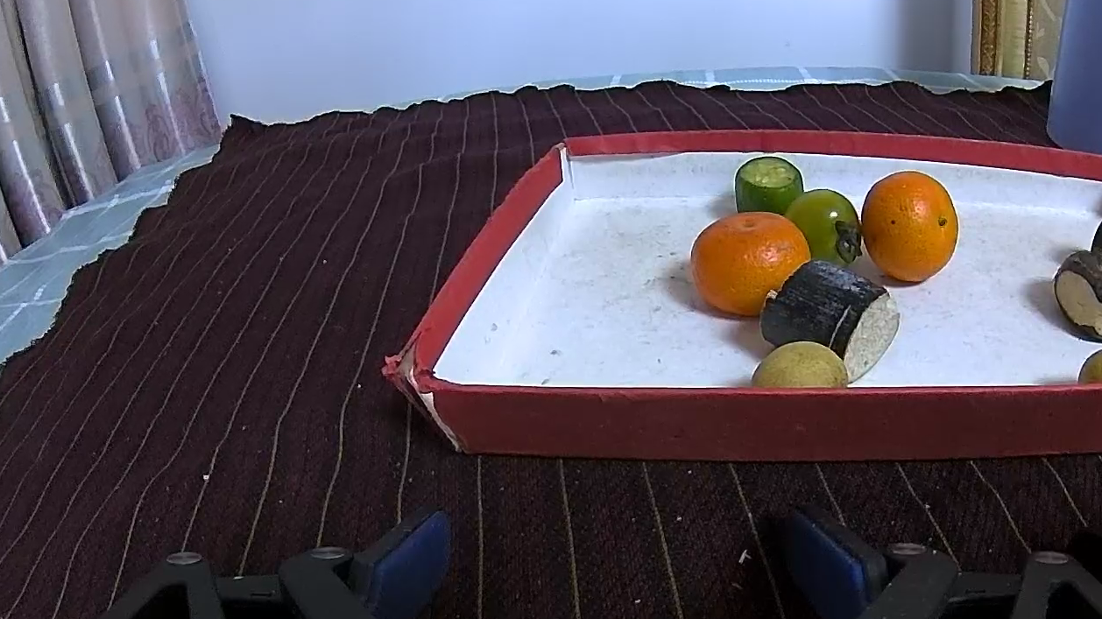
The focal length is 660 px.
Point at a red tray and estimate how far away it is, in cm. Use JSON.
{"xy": [569, 335], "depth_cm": 24.3}
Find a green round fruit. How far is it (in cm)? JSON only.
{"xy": [768, 181], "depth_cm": 28.0}
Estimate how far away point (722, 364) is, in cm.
22.1
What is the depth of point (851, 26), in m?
0.744
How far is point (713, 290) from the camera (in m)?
0.234
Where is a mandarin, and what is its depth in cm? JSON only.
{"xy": [745, 256], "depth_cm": 22.7}
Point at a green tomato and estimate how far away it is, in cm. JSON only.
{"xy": [822, 213], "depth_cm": 24.3}
